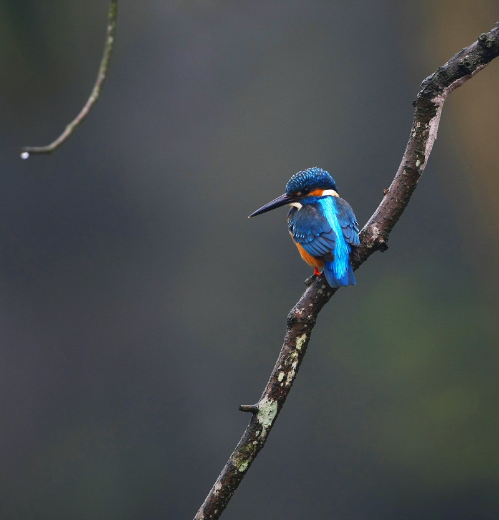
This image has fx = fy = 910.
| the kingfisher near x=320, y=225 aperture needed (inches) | 2 |
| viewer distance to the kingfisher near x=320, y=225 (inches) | 30 |
